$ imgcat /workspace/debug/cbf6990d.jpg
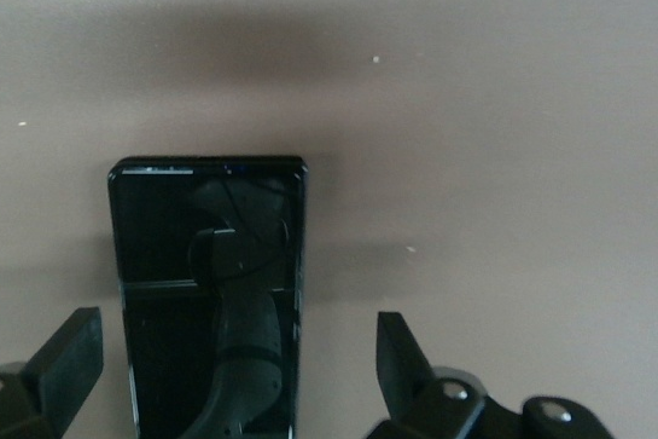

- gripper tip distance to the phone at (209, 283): 2.2 centimetres
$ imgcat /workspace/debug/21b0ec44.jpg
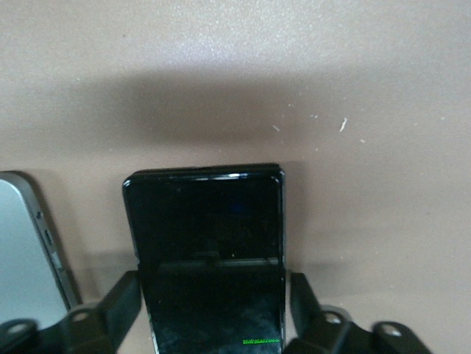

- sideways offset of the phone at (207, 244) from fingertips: left 0.3 centimetres
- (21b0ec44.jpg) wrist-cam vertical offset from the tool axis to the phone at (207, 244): up 3.4 centimetres
